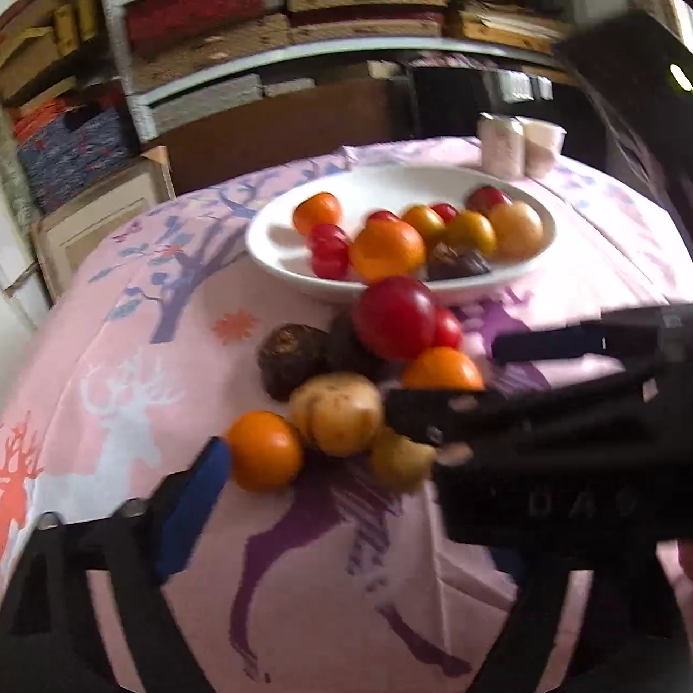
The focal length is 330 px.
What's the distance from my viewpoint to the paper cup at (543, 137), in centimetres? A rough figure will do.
32 centimetres
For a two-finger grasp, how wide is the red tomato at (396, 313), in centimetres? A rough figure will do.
4 centimetres
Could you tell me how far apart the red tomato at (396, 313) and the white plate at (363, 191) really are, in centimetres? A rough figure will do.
26 centimetres
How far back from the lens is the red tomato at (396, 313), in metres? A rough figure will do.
0.13 metres
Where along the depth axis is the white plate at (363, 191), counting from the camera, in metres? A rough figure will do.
0.33 metres
